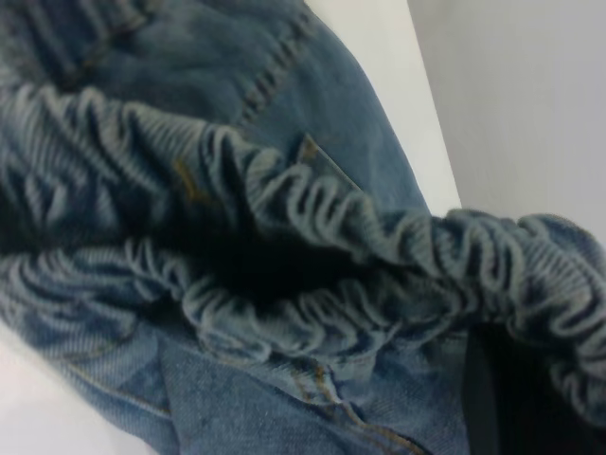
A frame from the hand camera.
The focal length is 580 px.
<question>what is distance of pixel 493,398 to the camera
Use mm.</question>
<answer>98 millimeters</answer>
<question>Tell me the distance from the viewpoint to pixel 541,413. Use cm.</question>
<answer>9.2 centimeters</answer>
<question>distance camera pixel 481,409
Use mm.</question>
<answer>112 millimeters</answer>
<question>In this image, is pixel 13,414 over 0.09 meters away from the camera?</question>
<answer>yes</answer>
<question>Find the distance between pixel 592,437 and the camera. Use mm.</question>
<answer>89 millimeters</answer>
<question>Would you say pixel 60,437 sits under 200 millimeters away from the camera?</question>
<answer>yes</answer>
